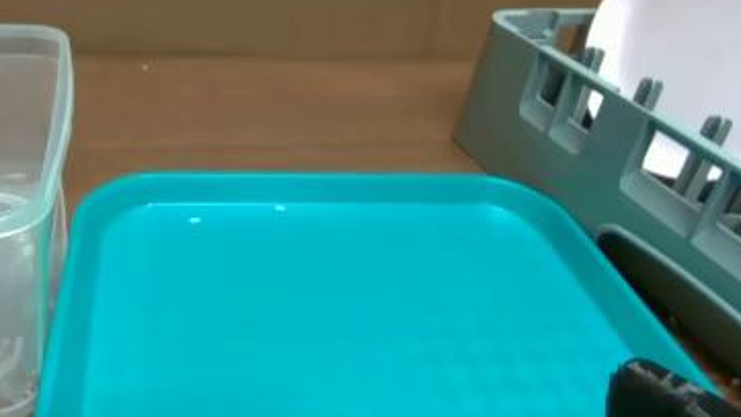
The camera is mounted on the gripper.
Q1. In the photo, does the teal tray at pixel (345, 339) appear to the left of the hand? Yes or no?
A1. No.

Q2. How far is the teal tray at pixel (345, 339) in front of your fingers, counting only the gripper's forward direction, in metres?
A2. 0.18 metres.

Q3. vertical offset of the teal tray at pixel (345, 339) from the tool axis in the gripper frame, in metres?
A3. 0.16 metres down.

